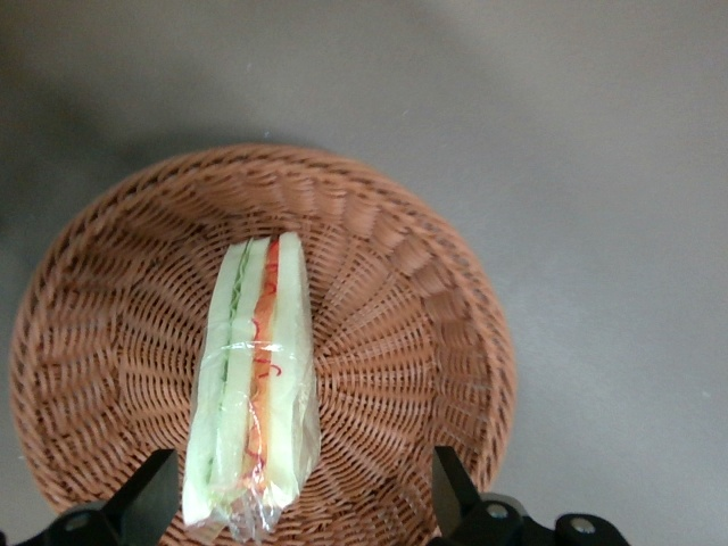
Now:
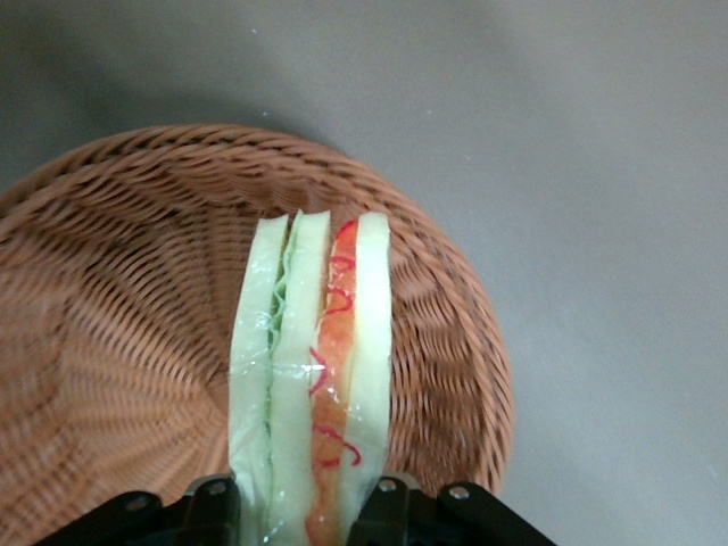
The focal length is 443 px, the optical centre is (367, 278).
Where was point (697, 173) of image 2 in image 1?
[641, 132]
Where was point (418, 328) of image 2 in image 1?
[421, 295]
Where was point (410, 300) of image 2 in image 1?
[411, 273]
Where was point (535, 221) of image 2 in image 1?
[509, 192]
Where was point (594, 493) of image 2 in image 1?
[601, 427]
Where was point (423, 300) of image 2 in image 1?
[422, 270]
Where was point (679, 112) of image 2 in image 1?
[616, 82]
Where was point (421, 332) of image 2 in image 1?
[425, 299]
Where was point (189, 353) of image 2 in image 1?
hidden
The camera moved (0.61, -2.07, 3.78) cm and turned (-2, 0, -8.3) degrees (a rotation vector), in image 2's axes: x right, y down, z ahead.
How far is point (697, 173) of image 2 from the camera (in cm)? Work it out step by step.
Match in image 1: (641, 132)
Lens distortion: small
Without the rotation = (641, 132) rotated by (2, 0, 8.3) degrees = (663, 156)
Parallax in x = 663 − 697 = -34 px
Pixels from centre = 663 − 367 = 296 px
Depth = (focal length × move right − pixels from centre × move ahead) ÷ parallax = (443 × 0.61 − 296 × 3.78) ÷ (-34) = (270.23 − 1118.88) ÷ (-34) = -848.65 ÷ (-34) = 25.0 cm
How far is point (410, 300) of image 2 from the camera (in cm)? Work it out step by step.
Match in image 1: (411, 273)
Lens distortion: small
Without the rotation = (411, 273) rotated by (2, 0, 8.3) degrees = (412, 264)
Parallax in y = 264 − 300 = -36 px
Pixels from centre = 264 − 278 = -14 px
Depth = (focal length × move down − pixels from centre × move ahead) ÷ parallax = (443 × (-2.07) − (-14) × 3.78) ÷ (-36) = (-917.01 − (-52.92)) ÷ (-36) = -864.09 ÷ (-36) = 24.0 cm
